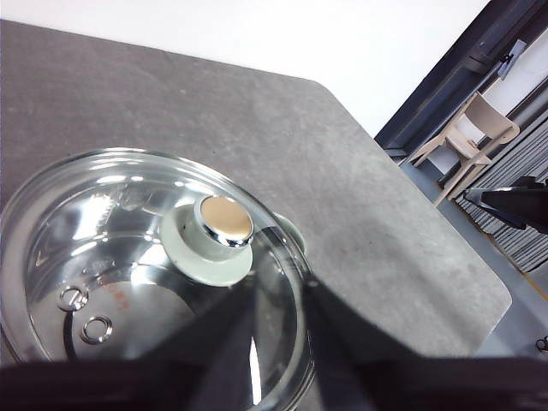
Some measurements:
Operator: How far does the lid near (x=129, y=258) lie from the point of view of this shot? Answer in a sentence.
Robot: It's roughly 12.6 inches from the lens.
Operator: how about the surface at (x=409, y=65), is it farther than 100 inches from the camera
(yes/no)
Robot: No.
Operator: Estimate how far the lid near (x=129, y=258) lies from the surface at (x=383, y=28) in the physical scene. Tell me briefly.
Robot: Straight line: 43.7 inches.
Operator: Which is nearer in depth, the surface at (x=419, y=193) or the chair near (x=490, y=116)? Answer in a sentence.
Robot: The nearer one is the surface at (x=419, y=193).
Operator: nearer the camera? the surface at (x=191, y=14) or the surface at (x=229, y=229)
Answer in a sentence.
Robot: The surface at (x=229, y=229) is nearer the lens.
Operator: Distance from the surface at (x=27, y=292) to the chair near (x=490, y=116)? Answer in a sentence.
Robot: They're about 123.5 inches apart.
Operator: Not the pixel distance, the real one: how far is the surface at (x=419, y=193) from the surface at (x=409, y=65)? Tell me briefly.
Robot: About 26.7 inches apart.
